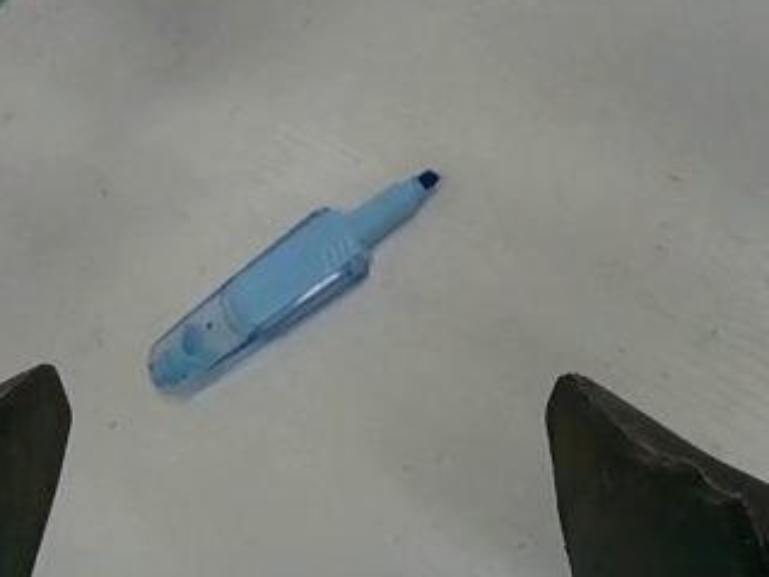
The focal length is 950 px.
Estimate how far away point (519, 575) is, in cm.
26.6
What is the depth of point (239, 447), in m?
0.31
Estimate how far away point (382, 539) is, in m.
0.28
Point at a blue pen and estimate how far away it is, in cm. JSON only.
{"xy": [321, 257], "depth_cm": 30.2}
